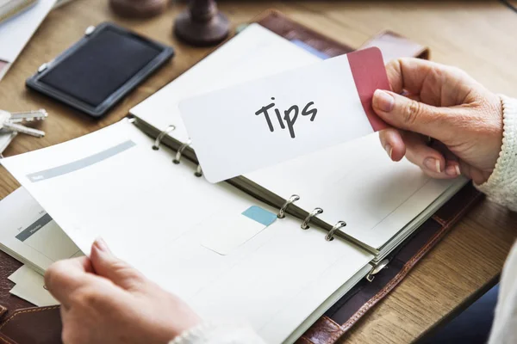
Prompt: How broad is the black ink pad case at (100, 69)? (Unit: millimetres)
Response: 61

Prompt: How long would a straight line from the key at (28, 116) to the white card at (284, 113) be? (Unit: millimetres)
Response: 194

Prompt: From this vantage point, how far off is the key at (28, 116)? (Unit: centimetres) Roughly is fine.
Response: 70

